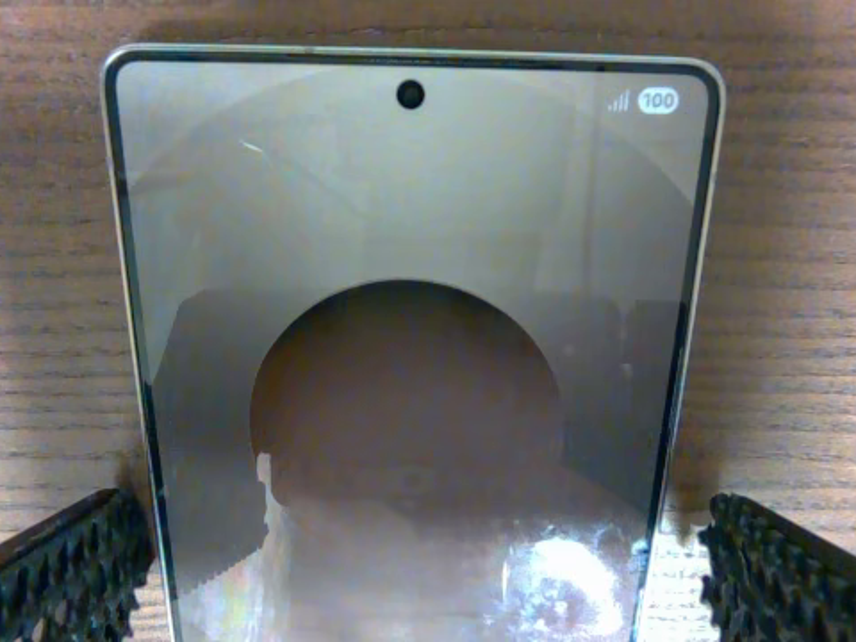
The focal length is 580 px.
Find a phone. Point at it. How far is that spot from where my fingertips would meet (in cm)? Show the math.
Where the fingertips would meet: at (431, 527), depth: about 9.5 cm
Phone: at (411, 216), depth: about 7.8 cm
Forward = object depth - fingertip depth = 7.8 - 9.5 = -1.7 cm
Right of the fingertips: about -0.3 cm
Down from the fingertips: about -4.8 cm
Straight-line distance = sqrt(forward^2 + right^2 + down^2) = sqrt((-1.7)^2 + (-0.3)^2 + (-4.8)^2) = 5.1 cm
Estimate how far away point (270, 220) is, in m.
0.08
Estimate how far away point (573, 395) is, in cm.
8.7
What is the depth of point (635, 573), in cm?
9.7
